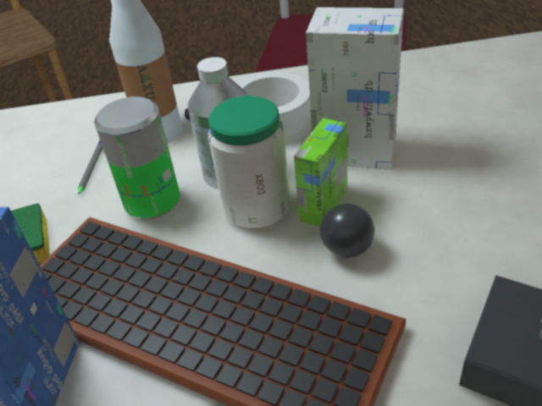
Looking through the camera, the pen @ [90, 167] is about 72.2 cm away.
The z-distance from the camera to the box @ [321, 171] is 57.0 cm.
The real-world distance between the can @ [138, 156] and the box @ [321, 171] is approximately 18.5 cm.
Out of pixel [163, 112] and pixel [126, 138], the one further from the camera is pixel [163, 112].
